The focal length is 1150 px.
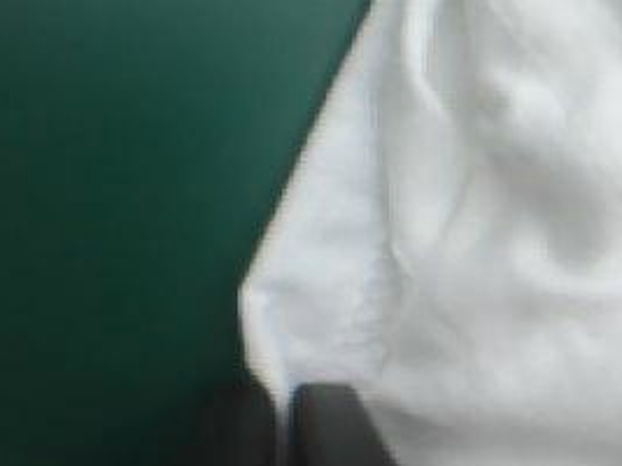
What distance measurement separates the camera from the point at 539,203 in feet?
0.378

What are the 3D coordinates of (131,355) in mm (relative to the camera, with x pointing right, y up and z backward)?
(-17, -12, -110)

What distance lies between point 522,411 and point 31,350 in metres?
0.049

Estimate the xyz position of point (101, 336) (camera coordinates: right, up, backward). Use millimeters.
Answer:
(-20, -10, -109)

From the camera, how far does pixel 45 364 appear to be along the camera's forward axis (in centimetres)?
10.9

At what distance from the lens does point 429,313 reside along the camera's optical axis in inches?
4.58

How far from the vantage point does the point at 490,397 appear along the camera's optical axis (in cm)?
11.7

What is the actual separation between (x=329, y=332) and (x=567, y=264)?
0.025m

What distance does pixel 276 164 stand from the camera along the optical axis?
110 millimetres

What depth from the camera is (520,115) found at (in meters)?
0.113

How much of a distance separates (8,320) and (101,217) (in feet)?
0.042

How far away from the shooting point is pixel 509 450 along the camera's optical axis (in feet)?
0.390

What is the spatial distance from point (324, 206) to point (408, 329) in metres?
0.015

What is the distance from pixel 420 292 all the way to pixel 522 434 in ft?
0.058

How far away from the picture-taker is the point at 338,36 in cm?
10.9

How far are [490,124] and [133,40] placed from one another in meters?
0.036

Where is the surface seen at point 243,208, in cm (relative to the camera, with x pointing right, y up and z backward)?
(-0.6, 0.2, -11.0)

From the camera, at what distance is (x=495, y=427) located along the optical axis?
11.8 cm
